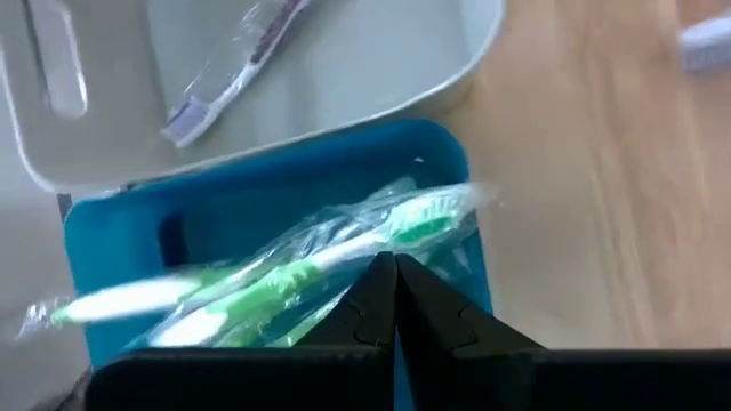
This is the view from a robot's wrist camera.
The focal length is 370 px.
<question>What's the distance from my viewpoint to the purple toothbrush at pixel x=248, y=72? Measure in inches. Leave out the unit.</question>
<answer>7.9</answer>
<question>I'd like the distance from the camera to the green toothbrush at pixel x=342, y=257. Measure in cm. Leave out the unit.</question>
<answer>15.6</answer>
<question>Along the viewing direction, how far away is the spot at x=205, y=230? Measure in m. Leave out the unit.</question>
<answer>0.221</answer>
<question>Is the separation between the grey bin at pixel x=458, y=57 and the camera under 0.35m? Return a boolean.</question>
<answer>true</answer>
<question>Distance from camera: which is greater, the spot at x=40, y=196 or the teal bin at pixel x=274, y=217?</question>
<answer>spot at x=40, y=196</answer>
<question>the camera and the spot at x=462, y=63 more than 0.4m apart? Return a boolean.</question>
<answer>false</answer>
